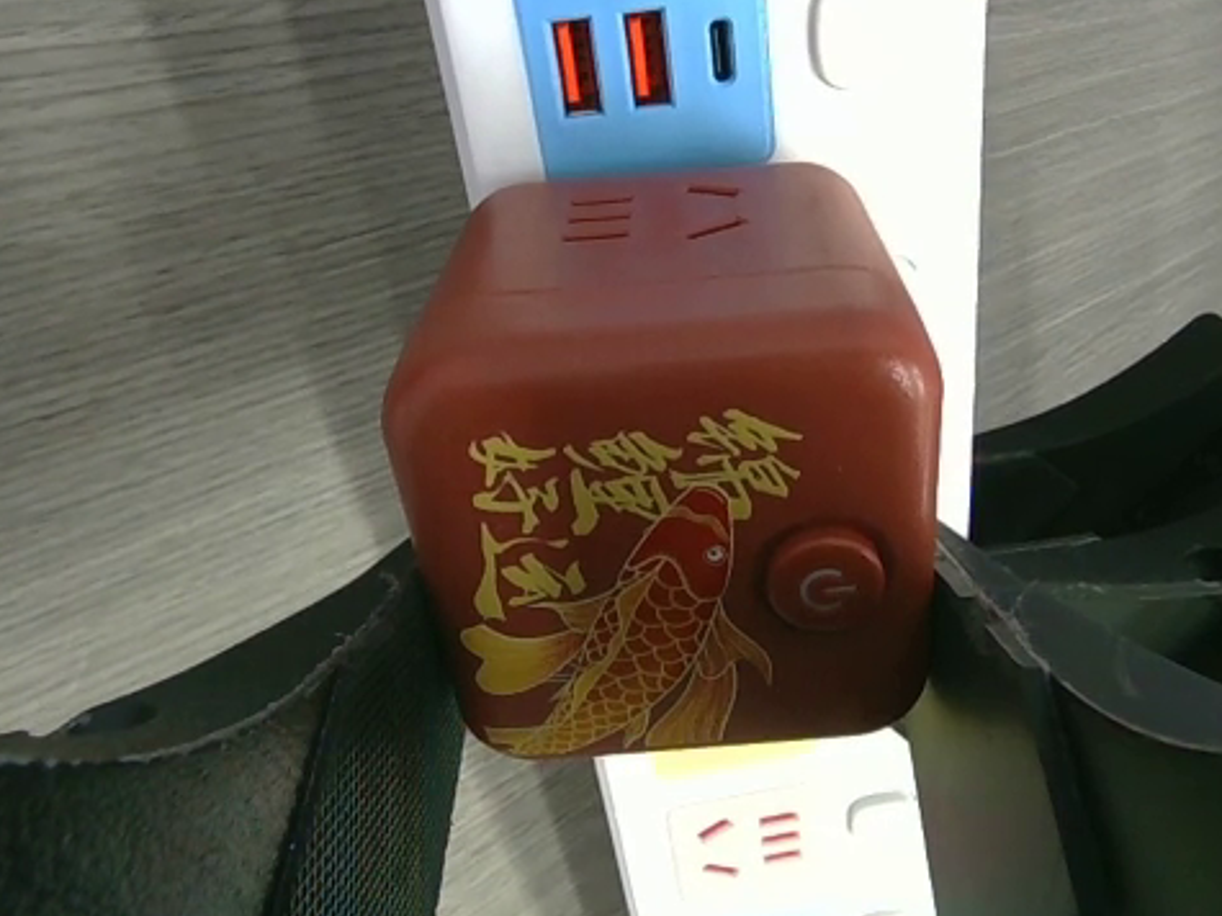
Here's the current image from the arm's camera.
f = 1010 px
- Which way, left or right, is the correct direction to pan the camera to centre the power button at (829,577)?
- Right.
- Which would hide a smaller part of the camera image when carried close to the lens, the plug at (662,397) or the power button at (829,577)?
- The power button.
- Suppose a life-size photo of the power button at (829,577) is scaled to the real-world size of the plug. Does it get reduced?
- No.
